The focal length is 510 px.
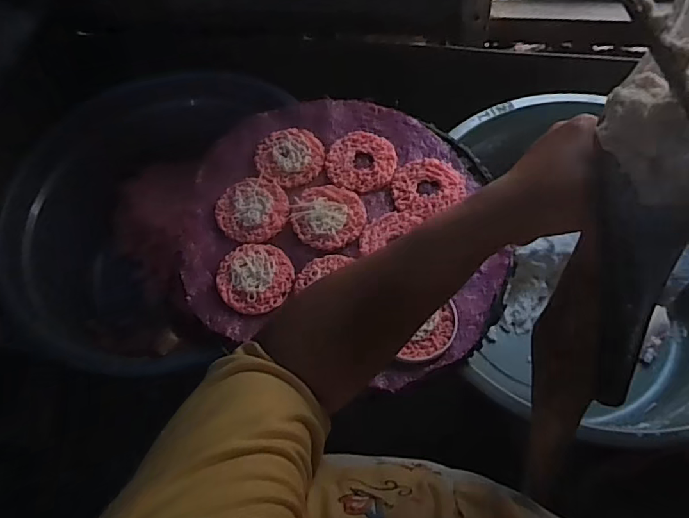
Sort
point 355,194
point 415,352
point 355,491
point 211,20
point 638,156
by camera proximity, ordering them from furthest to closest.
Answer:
point 211,20 > point 355,194 > point 415,352 > point 355,491 > point 638,156

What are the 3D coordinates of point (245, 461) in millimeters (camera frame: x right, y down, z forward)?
(-49, 99, 248)

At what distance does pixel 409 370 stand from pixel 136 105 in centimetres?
64.1

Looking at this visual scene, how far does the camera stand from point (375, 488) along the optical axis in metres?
0.32

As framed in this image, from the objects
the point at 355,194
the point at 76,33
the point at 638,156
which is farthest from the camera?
the point at 76,33

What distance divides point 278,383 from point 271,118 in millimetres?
402

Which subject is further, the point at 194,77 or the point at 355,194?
the point at 194,77

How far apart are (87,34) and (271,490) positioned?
75.6cm

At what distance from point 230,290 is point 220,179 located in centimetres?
14.2

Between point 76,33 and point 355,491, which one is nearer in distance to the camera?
point 355,491

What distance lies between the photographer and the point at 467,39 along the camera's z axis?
0.75 meters

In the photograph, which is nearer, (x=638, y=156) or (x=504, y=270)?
(x=638, y=156)

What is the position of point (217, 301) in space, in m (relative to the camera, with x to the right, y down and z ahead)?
(-0.130, 0.044, 0.518)

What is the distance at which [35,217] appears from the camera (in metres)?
0.65

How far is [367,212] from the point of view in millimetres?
561

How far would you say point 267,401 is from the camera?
0.945 feet

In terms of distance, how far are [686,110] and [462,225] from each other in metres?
0.13

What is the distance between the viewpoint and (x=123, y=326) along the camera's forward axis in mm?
679

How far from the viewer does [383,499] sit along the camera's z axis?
1.023 feet

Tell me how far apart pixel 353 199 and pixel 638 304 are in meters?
0.38

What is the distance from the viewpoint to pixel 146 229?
0.73 meters

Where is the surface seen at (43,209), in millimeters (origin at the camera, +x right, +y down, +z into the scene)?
(-395, -65, 663)

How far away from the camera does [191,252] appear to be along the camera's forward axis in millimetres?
541
